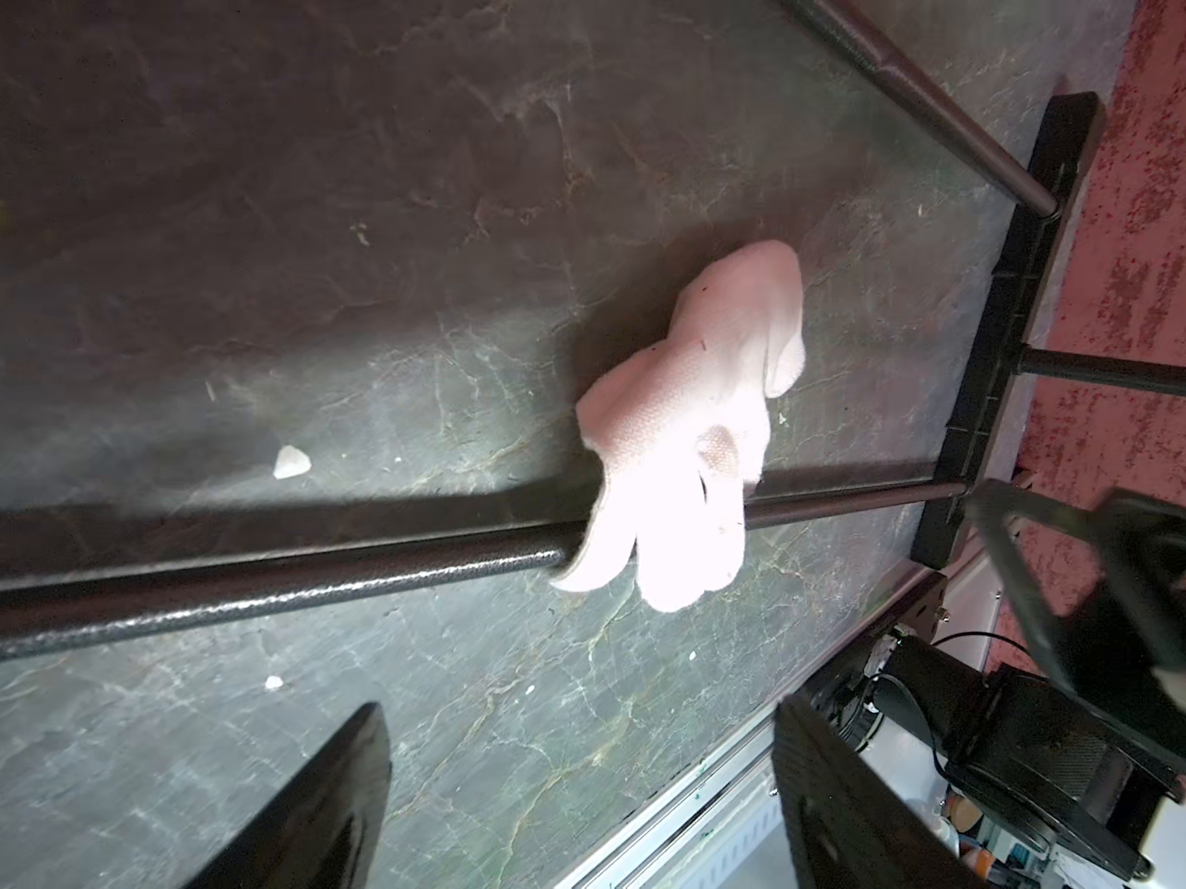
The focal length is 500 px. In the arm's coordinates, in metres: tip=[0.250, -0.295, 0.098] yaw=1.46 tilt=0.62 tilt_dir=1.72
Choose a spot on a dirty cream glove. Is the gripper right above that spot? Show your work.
Dirty cream glove: pixel (673, 418)
Spot straight below the gripper: (454, 561)
Error right in the picture: about 0.070 m
Error up in the picture: about 0.034 m
Picture right, in the arm's axes = (cos(yaw), sin(yaw)) = (cos(1.46), sin(1.46)) = (0.111, 0.994)
Picture up, in the arm's axes = (-sin(yaw), cos(yaw)) = (-0.994, 0.111)
Move = error right * picture right + error up * picture up = 0.070 * (0.111, 0.994) + 0.034 * (-0.994, 0.111) = (-0.026, 0.073) m
New position = tip + move = (0.250, -0.295) + (-0.026, 0.073) = (0.224, -0.222) m
Length of the move = sqrt((-0.026)^2 + 0.073^2) = 0.077 m
Lined up (within 0.02 m)? 0.077 >= 0.02, so no
